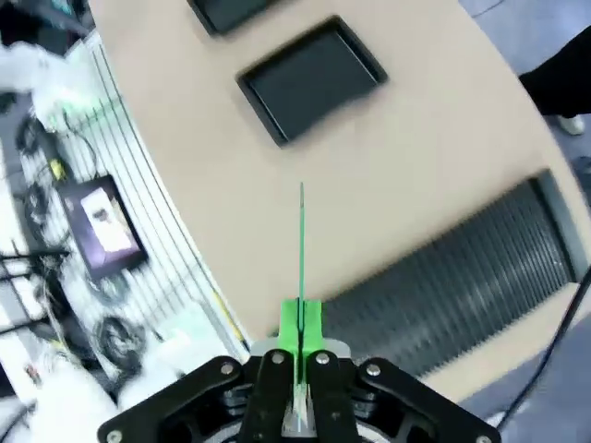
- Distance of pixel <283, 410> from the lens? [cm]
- About 8.1 cm
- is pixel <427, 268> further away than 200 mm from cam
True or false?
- True
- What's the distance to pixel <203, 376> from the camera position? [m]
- About 0.095 m
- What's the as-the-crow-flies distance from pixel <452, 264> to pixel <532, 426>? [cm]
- About 159.5 cm
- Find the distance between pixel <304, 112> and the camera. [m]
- About 0.479 m
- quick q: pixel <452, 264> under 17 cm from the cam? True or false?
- False
